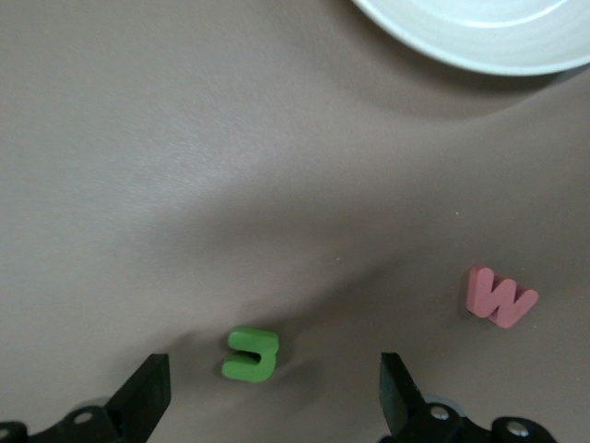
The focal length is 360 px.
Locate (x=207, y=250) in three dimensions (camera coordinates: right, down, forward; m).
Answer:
(-0.042, 0.012, 0.168)

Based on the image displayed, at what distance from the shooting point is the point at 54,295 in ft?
0.535

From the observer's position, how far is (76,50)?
154mm

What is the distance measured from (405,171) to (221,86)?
9.5 cm

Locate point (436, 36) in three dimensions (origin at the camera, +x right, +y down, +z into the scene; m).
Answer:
(0.061, -0.083, 0.157)

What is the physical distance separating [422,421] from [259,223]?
104 millimetres

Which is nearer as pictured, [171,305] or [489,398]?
[171,305]

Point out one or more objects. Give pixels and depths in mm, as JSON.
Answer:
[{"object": "beige-white plate", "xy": [479, 41], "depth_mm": 162}]

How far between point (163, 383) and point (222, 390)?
0.131 ft

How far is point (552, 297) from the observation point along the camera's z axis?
188mm

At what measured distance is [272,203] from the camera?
0.169 meters

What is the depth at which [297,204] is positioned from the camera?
0.170 metres

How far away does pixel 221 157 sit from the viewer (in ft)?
0.540

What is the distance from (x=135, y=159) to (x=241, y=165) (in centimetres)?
4.8

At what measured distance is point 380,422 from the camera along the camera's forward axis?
18.5 cm

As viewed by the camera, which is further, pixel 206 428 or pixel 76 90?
pixel 206 428

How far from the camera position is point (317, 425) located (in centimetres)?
18.2
